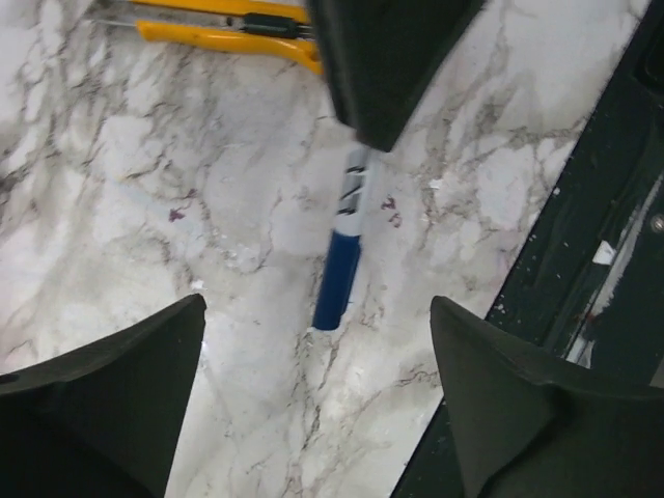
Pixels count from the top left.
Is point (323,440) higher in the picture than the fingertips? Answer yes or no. no
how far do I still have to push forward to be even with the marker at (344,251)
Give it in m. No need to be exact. 0.01 meters
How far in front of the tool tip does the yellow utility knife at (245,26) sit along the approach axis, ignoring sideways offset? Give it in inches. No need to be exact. 7 inches
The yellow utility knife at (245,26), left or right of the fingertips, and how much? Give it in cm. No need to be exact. left: 5 centimeters
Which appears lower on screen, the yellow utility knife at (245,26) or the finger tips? the finger tips
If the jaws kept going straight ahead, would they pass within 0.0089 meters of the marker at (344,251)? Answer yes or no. no
